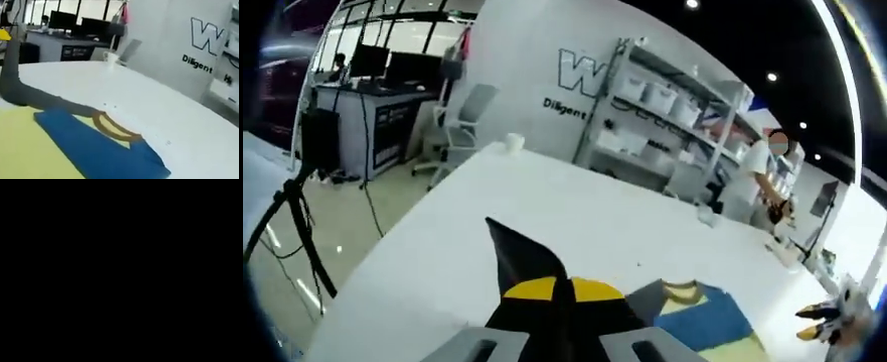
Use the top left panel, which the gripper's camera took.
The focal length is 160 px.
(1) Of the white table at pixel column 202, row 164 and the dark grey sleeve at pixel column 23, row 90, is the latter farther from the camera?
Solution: yes
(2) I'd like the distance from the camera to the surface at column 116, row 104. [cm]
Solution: 54.4 cm, roughly.
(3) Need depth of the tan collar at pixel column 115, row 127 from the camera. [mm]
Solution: About 406 mm.
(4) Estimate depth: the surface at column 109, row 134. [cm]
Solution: The camera is 37.0 cm from the surface at column 109, row 134.
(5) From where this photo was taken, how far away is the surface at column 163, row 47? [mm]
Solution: The camera is 2574 mm from the surface at column 163, row 47.
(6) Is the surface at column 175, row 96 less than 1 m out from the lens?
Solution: yes
